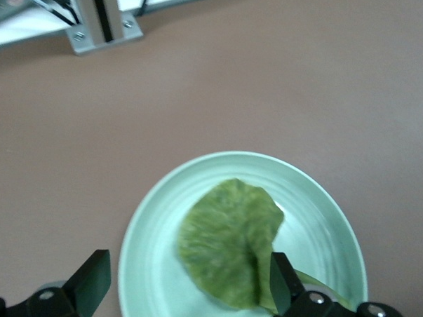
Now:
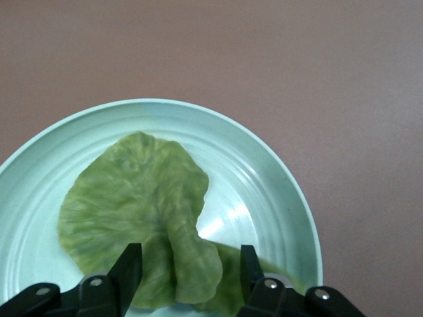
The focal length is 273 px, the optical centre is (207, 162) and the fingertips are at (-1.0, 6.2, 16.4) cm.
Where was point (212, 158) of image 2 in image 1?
[282, 198]
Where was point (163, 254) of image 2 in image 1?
[250, 272]
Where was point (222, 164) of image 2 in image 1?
[290, 203]
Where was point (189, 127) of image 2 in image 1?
[266, 173]
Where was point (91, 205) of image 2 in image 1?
[199, 228]
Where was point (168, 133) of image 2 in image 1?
[250, 176]
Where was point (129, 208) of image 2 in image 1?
[224, 234]
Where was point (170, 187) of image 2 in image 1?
[261, 224]
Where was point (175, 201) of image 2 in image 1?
[265, 235]
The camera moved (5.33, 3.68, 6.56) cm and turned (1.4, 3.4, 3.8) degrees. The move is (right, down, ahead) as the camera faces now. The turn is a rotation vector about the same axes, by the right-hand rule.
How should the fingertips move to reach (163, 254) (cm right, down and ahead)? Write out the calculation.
Match in image 1: (250, 272)
Lens distortion: small
With the camera's turn undone = (250, 272) rotated by (-1.4, -3.4, -3.8) degrees = (241, 276)
Parallax in x = 241 - 163 = 78 px
Pixels from centre = 241 - 207 = 34 px
Depth = (focal length × move right - pixels from centre × move ahead) / parallax = (273 × 5.33 - 34 × 6.56) / 78 = (1455.09 - 223.04) / 78 = 1232.05 / 78 = 15.8 cm
Right of the camera = (x - centre x) × depth / focal length = (163 - 207) × 15.8 / 273 = -2.5 cm
Down from the camera = (y - centre y) × depth / focal length = (254 - 162) × 15.8 / 273 = 5.3 cm
From the fingertips = (right, down, depth) - fingertips = (-2.5, 5.3, 15.8) - (-1.0, 6.2, 16.4) = (-1.5, -0.9, -0.6) cm
Would closing now pinch that exact spot? yes
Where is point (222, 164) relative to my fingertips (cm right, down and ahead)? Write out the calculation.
Match in image 1: (290, 203)
Lens distortion: small
With the camera's turn undone = (290, 203) rotated by (-1.4, -3.4, -3.8) degrees = (276, 204)
Parallax in x = 276 - 222 = 54 px
Pixels from centre = 276 - 207 = 69 px
Depth = (focal length × move right - pixels from centre × move ahead) / parallax = (273 × 5.33 - 69 × 6.56) / 54 = (1455.09 - 452.64) / 54 = 1002.45 / 54 = 18.6 cm
Right of the camera = (x - centre x) × depth / focal length = (222 - 207) × 18.6 / 273 = 1.0 cm
Down from the camera = (y - centre y) × depth / focal length = (164 - 162) × 18.6 / 273 = 0.1 cm
From the fingertips = (right, down, depth) - fingertips = (1.0, 0.1, 18.6) - (-1.0, 6.2, 16.4) = (2.0, -6.1, 2.2) cm
Would closing now pinch that exact spot? no
